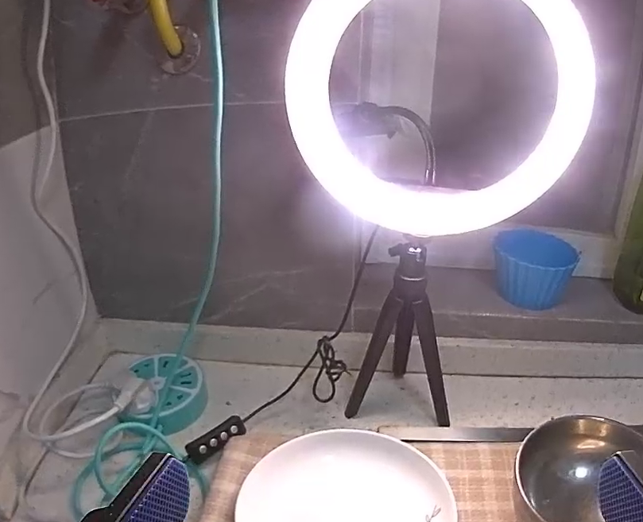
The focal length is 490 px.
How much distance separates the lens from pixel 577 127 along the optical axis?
36.5cm

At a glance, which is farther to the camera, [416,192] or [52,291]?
[52,291]

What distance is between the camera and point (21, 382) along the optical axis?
0.45 metres

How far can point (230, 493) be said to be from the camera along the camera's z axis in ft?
1.27

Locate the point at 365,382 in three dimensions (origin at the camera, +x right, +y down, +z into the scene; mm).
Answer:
(45, 127, 501)

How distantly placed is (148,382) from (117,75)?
0.33 meters

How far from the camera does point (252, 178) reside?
0.52 m

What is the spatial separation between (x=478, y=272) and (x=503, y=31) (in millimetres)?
324

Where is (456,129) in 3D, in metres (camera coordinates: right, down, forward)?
(0.167, -0.170, 0.590)

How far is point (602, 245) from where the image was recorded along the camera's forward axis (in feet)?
2.00

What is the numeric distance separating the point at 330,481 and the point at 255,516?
7.7 cm

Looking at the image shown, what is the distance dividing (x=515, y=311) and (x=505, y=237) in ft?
0.33

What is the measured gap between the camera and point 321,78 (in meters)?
0.35

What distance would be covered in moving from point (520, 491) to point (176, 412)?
0.36 meters

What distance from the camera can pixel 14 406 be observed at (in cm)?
43.7

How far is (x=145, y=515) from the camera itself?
0.09 meters

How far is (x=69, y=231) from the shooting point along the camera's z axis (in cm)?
55.4

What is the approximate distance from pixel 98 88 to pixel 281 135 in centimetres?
21.9

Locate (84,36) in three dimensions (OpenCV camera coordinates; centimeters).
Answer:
(-26.7, -24.9, 45.3)

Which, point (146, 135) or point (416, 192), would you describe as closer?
point (416, 192)

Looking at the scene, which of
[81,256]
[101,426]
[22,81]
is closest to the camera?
[22,81]

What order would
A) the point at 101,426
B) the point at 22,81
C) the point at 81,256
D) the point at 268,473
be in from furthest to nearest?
the point at 81,256, the point at 101,426, the point at 22,81, the point at 268,473
